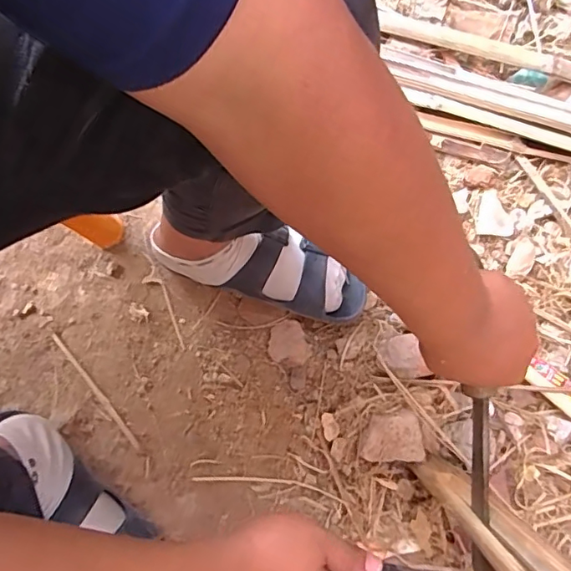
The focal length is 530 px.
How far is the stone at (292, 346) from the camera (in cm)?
64.4
